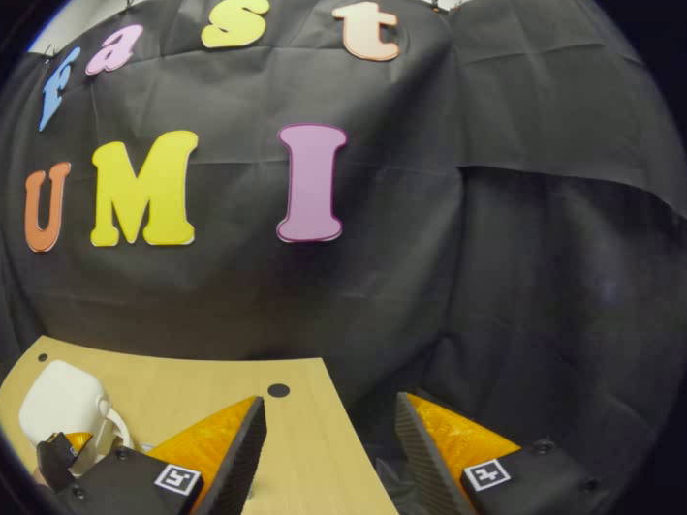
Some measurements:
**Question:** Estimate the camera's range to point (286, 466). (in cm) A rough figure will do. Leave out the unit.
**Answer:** 47

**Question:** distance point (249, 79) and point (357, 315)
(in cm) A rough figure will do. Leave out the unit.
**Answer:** 76

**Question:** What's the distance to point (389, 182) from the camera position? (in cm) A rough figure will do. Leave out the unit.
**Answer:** 81

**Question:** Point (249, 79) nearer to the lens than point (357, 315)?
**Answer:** yes

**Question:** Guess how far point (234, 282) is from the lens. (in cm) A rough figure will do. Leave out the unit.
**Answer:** 76

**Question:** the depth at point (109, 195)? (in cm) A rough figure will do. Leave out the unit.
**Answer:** 63

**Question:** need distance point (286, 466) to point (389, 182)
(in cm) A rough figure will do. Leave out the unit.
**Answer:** 79

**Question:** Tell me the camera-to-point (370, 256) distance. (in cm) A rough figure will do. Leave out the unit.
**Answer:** 84

